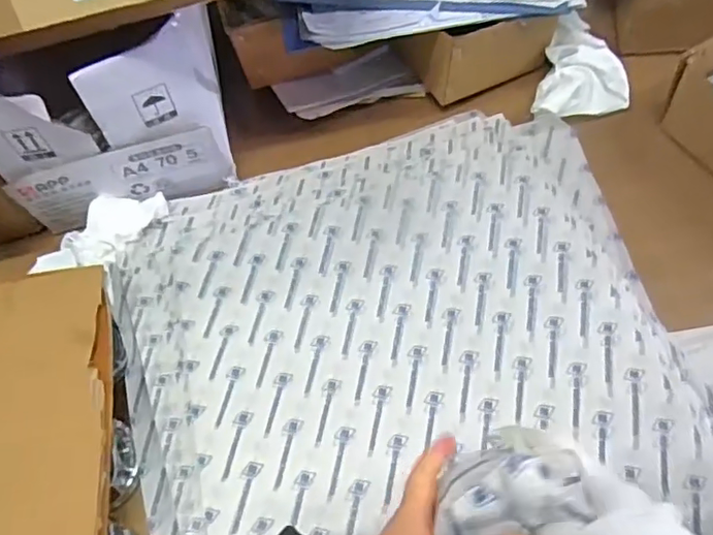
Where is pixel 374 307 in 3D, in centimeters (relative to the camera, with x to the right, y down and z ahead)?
(1.6, 3.9, 55.7)

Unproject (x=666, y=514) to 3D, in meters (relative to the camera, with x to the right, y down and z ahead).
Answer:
(0.166, 0.133, 0.305)

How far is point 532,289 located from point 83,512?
42.4 cm

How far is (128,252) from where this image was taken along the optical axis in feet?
2.024

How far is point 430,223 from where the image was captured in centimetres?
59.8

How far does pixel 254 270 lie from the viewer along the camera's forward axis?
1.956ft

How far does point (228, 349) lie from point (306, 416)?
0.104m

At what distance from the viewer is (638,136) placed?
2.198ft

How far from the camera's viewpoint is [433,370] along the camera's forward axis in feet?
1.688

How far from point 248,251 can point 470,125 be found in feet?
0.971

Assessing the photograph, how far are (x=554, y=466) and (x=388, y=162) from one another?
423mm

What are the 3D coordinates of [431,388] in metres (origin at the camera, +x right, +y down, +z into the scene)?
(0.066, 0.108, 0.506)

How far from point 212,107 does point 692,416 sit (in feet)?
1.739

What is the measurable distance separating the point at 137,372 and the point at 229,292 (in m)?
0.116

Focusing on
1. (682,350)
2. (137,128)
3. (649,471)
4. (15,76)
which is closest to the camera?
(649,471)

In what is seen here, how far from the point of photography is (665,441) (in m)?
0.458

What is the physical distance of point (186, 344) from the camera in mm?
560

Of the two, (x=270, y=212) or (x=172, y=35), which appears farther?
(x=270, y=212)

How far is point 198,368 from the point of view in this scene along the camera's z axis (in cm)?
54.1

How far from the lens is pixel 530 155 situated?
2.107 feet

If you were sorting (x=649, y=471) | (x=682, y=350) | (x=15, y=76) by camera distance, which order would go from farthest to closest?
(x=15, y=76)
(x=682, y=350)
(x=649, y=471)

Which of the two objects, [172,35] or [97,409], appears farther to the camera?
[172,35]

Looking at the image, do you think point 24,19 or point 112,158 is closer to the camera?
point 24,19
